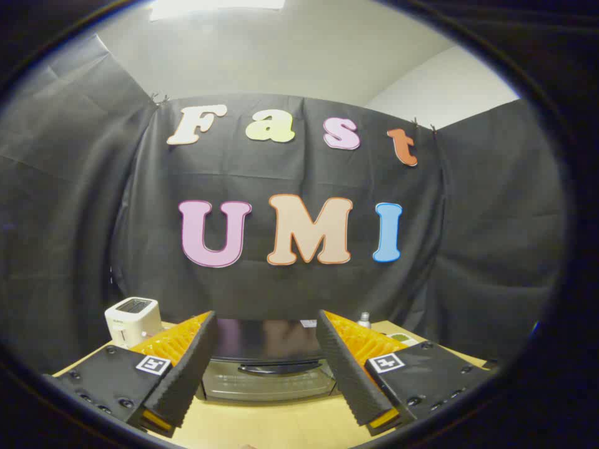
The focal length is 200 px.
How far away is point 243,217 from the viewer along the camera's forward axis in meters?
0.795

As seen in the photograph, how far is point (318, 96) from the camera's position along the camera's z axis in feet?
5.761

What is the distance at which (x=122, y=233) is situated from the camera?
67.4 centimetres

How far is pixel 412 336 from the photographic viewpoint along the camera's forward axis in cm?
61.3

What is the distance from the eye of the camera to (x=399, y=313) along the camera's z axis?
902 mm

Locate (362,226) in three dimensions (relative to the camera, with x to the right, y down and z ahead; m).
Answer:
(0.285, 0.006, 0.887)

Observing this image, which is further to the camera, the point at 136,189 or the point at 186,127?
the point at 186,127

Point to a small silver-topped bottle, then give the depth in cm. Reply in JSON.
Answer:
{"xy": [364, 320], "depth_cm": 56.7}

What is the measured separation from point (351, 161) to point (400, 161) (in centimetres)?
31.8

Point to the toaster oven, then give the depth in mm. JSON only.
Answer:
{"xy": [267, 374], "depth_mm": 251}

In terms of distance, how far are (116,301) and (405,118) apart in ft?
8.053

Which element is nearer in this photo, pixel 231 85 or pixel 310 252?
pixel 310 252

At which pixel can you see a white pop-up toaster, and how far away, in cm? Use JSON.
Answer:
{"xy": [134, 320], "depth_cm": 35.4}

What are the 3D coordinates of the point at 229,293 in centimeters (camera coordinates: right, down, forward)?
(-27.5, 32.0, 74.7)

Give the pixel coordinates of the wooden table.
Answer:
(267, 424)

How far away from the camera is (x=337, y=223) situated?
0.857 m

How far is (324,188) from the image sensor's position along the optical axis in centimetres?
87.2

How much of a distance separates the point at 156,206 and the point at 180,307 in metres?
0.524

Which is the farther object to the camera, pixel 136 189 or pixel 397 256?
pixel 397 256

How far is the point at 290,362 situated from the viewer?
0.285 metres

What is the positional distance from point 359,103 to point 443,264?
2074 mm

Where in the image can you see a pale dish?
(402,338)
